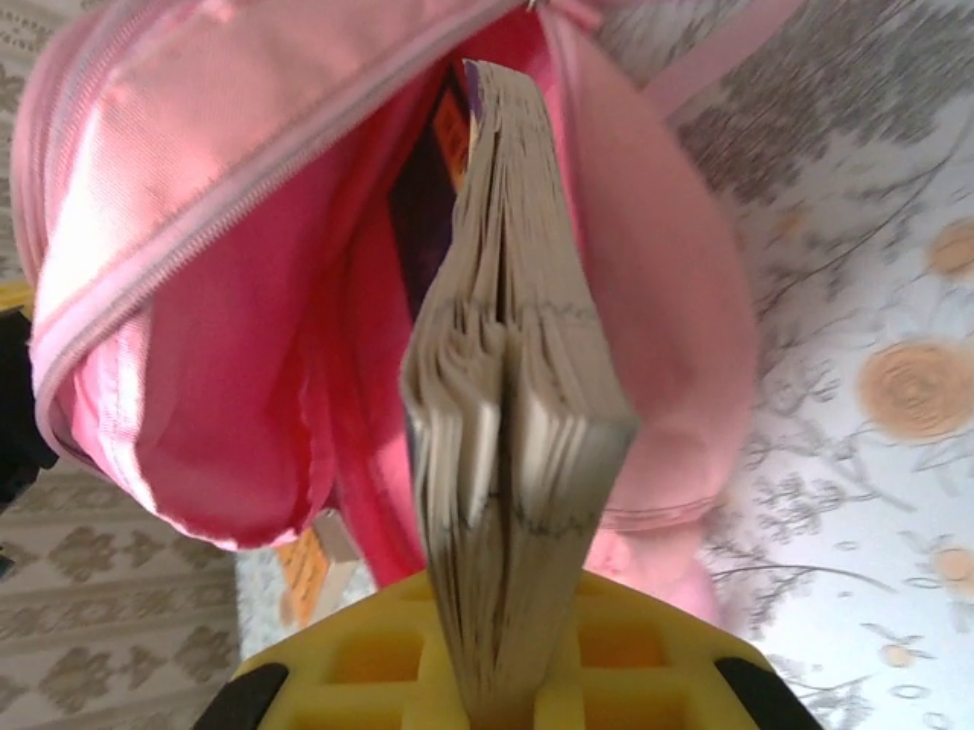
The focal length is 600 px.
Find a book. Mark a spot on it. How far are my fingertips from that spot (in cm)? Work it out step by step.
Where the fingertips would meet: pixel (499, 590), depth ≈ 9.3 cm
Book: pixel (522, 422), depth ≈ 5.3 cm
Ahead = object depth − fingertip depth = 5.3 − 9.3 = -4.0 cm
Right of the fingertips ≈ 0.2 cm
Down from the fingertips ≈ -3.1 cm
Total distance = √(ahead² + right² + down²) = √((-4.0)² + 0.2² + (-3.1)²) = 5.1 cm
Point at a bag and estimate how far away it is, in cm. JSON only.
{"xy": [210, 148], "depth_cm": 16.2}
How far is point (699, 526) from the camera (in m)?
0.282
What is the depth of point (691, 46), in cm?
32.2
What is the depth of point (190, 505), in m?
0.222
